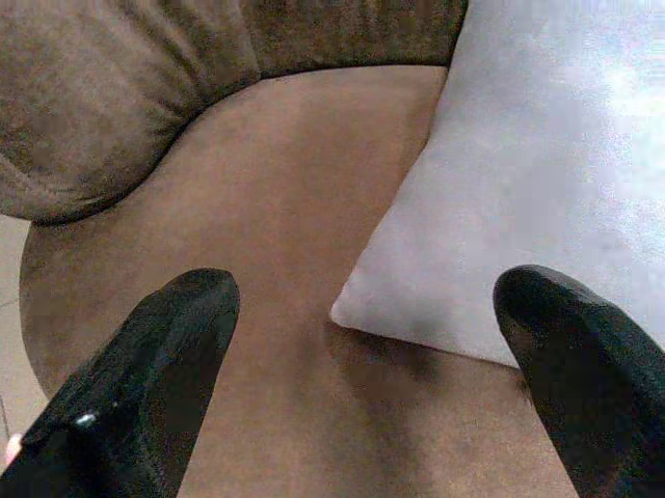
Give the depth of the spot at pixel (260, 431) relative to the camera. 321 millimetres
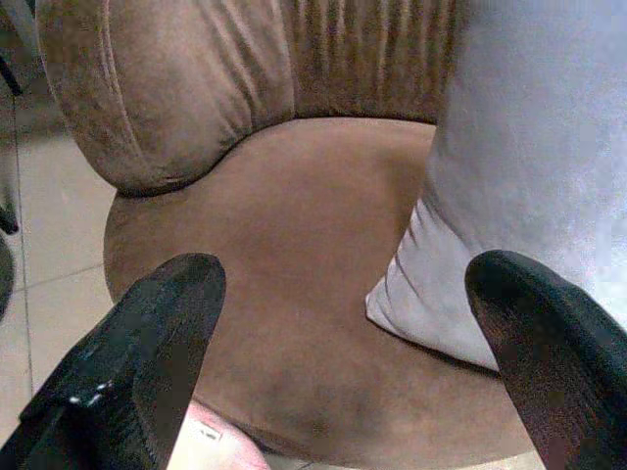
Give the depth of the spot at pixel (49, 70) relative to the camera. 423 millimetres
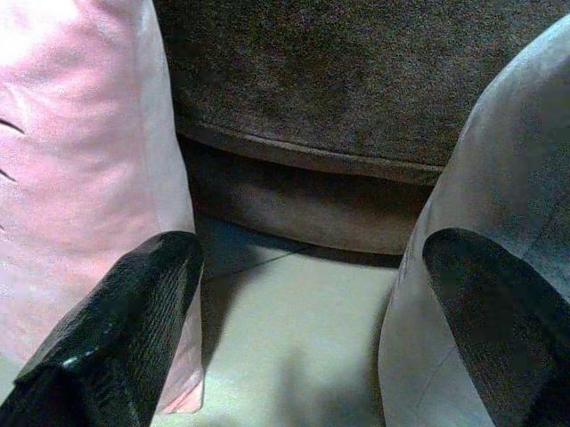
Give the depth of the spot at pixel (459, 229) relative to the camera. 97 millimetres
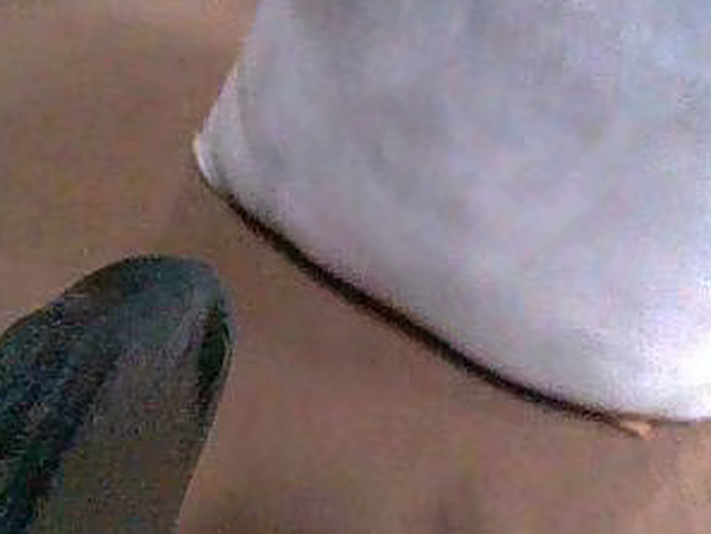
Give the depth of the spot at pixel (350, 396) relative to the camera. 450 millimetres
